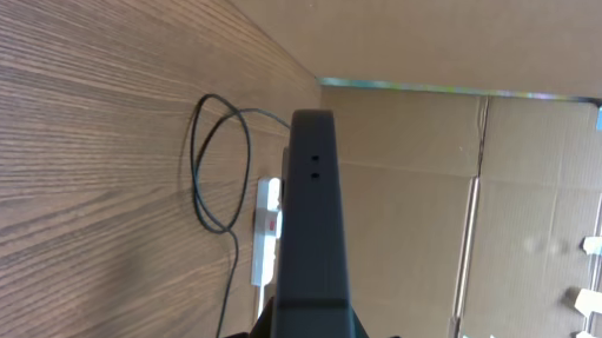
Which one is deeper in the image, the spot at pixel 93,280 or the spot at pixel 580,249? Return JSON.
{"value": "spot at pixel 580,249"}
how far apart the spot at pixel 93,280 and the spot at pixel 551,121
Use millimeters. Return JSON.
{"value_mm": 1046}
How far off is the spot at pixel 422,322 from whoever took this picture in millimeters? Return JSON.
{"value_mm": 1042}
